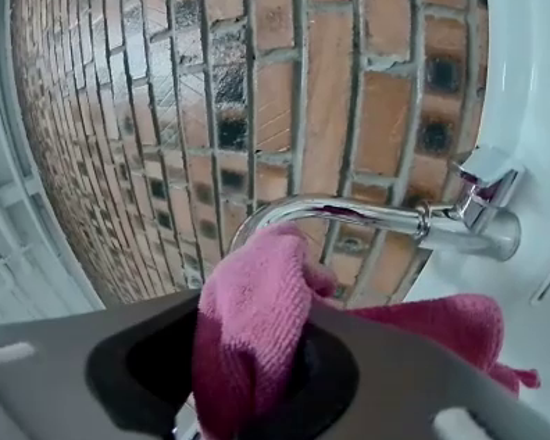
What distance is the point at (47, 215) from the camera at, in millimeters? Just the number.
Answer:
917
Need depth of the spout @ (365, 208) from the camera. (Unit: millimeters) Just the number.
Answer:
177
Which is closer to where the photo was taken from, the point at (65, 238) or the point at (320, 208)?
Answer:
point at (320, 208)
What is the depth value of the point at (384, 289), in millimeters? Just the number.
Answer:
309
Estimate depth: the point at (334, 238). (Unit: millimeters) Just the number.
Answer:
291
